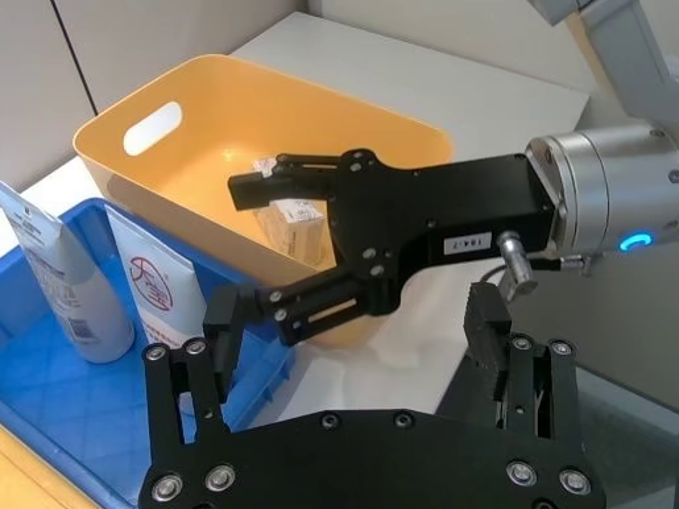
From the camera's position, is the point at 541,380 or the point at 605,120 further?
the point at 605,120

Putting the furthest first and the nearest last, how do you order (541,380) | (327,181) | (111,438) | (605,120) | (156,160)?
1. (605,120)
2. (156,160)
3. (111,438)
4. (327,181)
5. (541,380)

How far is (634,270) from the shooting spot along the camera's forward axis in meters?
1.045

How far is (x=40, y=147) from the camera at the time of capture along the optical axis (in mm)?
589

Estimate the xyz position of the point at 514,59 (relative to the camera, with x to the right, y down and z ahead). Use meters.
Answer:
(0.288, -0.320, 0.844)

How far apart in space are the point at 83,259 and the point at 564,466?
0.330 m

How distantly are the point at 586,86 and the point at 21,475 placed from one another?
2.849ft

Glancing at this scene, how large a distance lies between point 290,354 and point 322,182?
216 millimetres

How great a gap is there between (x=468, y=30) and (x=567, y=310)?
0.696 metres

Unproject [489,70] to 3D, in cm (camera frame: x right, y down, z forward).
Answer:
(24.8, -30.4, 84.8)

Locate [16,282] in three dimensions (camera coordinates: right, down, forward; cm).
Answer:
(-27.7, 2.4, 44.0)

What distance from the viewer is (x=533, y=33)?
80.1 centimetres

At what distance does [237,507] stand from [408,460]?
36 mm

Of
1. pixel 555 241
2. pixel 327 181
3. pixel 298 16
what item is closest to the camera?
pixel 555 241

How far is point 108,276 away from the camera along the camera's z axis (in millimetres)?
508

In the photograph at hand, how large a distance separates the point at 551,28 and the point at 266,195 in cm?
70.5

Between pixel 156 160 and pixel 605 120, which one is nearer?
pixel 156 160

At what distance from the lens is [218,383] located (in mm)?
150

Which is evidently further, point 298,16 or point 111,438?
point 298,16

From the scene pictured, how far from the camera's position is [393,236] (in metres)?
0.214

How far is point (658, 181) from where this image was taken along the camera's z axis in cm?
20.7

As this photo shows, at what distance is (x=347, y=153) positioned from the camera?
0.252 meters

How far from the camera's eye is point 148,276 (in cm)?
31.3
